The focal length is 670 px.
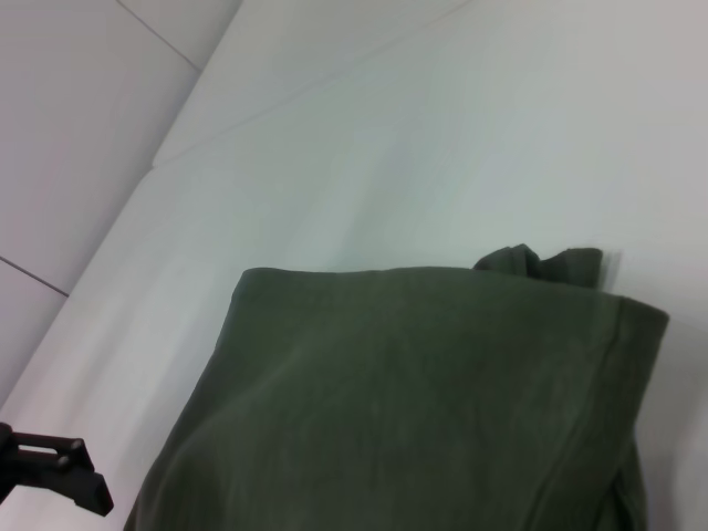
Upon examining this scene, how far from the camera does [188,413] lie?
0.351 metres

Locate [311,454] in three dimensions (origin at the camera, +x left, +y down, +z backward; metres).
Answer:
(0.018, 0.070, -0.252)

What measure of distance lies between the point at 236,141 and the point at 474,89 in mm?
361

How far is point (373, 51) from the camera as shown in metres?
0.587

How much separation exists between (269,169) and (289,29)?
28.7 centimetres

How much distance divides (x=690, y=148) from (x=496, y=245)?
9.4cm

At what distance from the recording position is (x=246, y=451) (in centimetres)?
28.1

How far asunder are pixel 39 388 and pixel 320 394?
23.16 inches

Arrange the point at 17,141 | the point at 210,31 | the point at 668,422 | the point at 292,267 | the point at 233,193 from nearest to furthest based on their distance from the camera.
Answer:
the point at 668,422, the point at 292,267, the point at 233,193, the point at 17,141, the point at 210,31

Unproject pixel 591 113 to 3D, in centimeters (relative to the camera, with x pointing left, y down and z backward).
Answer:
(-11.4, -7.7, -33.4)

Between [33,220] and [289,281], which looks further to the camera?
[33,220]

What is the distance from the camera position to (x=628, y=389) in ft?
0.652

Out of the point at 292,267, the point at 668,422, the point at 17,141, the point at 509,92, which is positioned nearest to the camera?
the point at 668,422

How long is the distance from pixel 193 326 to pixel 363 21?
0.333 meters

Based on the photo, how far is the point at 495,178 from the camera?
0.360 meters

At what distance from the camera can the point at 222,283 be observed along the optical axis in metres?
0.542

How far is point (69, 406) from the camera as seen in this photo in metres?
0.641

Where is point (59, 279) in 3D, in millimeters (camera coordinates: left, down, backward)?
(394, 14, -887)

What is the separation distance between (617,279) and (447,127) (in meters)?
0.191

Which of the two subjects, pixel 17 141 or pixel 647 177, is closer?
pixel 647 177

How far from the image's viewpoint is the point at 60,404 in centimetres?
66.2

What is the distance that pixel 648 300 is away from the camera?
25.0 cm

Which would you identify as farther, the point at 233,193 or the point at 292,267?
the point at 233,193
